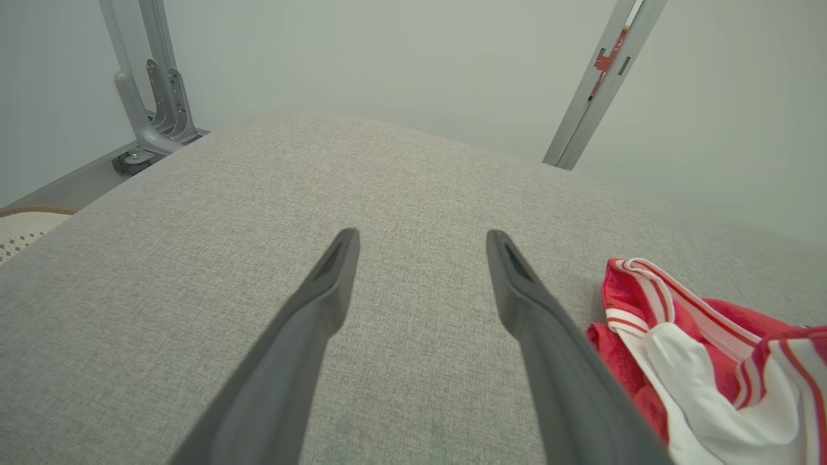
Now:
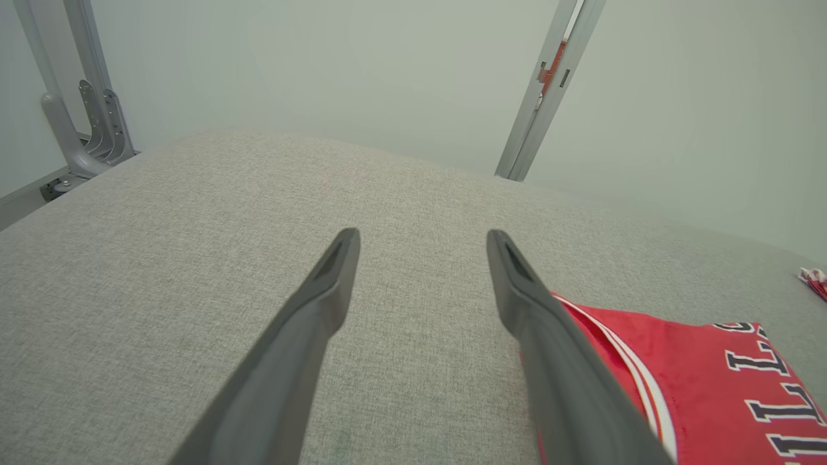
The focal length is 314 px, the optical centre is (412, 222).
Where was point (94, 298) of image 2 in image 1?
[197, 258]
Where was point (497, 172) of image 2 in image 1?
[546, 158]
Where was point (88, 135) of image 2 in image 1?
[153, 113]
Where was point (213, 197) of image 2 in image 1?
[289, 173]
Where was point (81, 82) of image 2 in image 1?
[148, 62]
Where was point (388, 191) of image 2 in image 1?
[448, 175]
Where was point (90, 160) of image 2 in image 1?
[156, 135]
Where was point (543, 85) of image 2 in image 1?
[600, 72]
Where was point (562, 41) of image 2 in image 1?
[623, 29]
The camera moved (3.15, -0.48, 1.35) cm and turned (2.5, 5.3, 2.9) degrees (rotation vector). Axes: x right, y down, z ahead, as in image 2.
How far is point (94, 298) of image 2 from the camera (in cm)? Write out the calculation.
In image 1: (197, 258)
Lens distortion: too large to triangulate
Estimated depth ≈ 19.1 cm
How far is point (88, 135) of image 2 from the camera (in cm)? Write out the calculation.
In image 1: (153, 113)
Lens distortion: too large to triangulate
Estimated depth ≈ 76.3 cm
